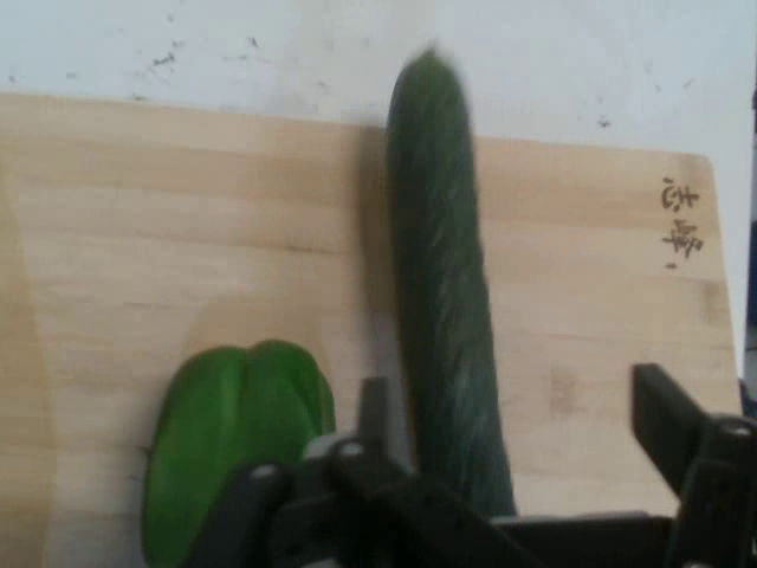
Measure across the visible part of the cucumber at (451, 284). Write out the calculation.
Actual size ≈ 3.6 cm
Edges: (396, 291), (484, 281)
Apparent size = √((484 − 396)² + (291 − 281)²) = 89 px
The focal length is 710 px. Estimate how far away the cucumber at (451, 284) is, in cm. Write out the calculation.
Depth = focal length × actual size / apparent size = 710 × 3.6 / 89 = 28.7 cm
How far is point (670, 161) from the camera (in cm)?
36.5
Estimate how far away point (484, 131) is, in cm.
36.6
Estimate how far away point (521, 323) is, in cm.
33.1
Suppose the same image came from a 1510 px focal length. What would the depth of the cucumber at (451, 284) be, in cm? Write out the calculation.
Depth = focal length × actual size / apparent size = 1510 × 3.6 / 89 = 61.1 cm
